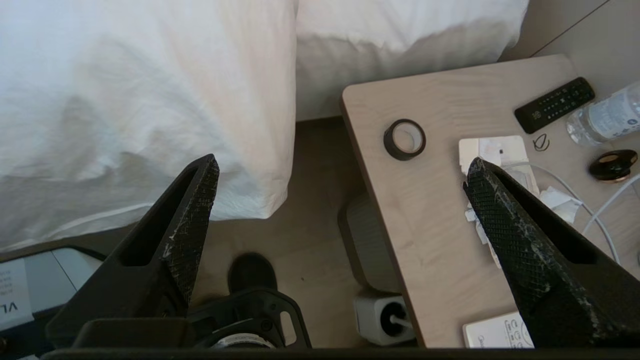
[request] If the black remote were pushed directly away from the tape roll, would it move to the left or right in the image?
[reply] right
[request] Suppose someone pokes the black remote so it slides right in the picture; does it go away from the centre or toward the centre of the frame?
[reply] away from the centre
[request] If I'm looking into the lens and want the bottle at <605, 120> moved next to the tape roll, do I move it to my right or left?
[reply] right
